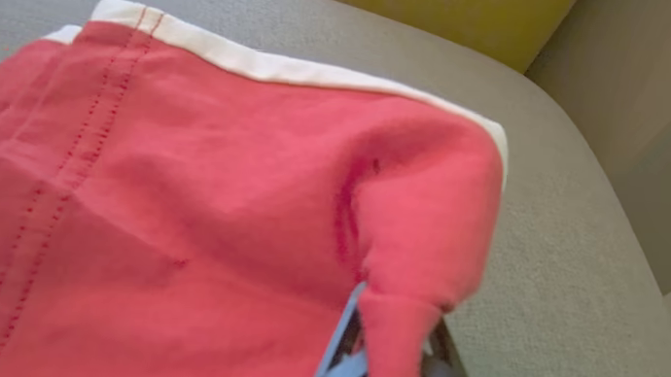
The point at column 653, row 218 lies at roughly 40.6 cm from the camera.
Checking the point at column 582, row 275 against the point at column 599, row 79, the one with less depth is the point at column 582, row 275.
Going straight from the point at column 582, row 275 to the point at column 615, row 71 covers 24.8 cm.
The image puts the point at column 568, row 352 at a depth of 22.3 cm.
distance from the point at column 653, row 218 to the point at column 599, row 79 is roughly 13.8 cm
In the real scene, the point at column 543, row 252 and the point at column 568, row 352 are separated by 6.4 cm, point to point.
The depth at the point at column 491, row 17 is 42.8 cm.
